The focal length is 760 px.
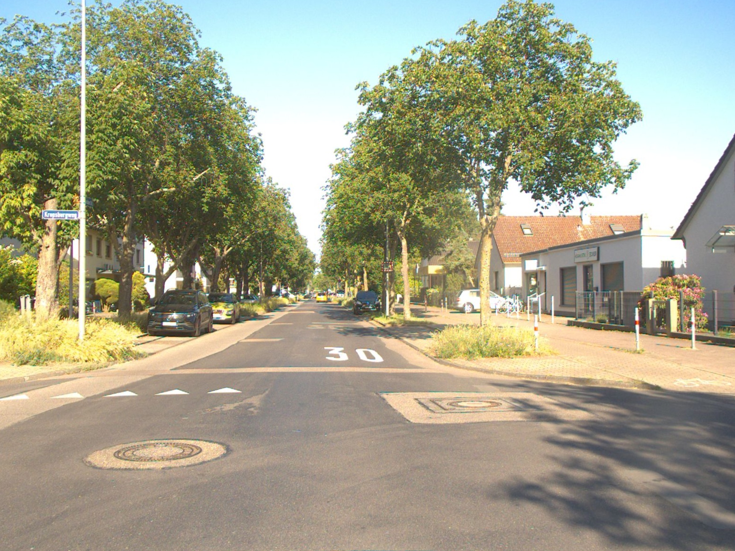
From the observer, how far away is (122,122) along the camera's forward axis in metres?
20.8

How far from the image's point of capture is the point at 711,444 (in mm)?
7406

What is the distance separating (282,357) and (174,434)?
31.3 ft

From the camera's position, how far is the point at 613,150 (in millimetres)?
16936

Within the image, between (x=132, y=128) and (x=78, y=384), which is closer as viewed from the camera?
(x=78, y=384)

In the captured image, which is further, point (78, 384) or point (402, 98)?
point (402, 98)

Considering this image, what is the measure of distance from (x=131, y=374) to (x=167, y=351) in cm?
654

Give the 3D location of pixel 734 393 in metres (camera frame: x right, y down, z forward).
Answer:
(5.54, 1.70, 11.61)

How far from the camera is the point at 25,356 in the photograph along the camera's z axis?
51.4 feet

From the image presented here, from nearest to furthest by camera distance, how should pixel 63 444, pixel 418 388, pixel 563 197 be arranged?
pixel 63 444, pixel 418 388, pixel 563 197

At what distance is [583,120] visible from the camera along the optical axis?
1651cm

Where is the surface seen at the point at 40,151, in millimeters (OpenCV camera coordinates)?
(-9435, -3424, 21645)

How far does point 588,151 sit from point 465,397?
8696mm

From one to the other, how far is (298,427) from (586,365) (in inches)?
332

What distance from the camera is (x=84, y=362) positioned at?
53.1ft

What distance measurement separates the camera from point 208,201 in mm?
30623

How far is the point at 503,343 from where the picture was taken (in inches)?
663

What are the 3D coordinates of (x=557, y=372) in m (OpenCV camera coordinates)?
(3.47, 1.70, 14.00)

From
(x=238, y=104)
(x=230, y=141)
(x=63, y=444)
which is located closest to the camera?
(x=63, y=444)

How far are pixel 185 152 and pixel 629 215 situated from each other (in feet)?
120

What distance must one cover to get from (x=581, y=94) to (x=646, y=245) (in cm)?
1278

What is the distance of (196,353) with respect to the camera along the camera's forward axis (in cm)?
1948

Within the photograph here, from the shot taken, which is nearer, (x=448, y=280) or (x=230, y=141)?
(x=230, y=141)
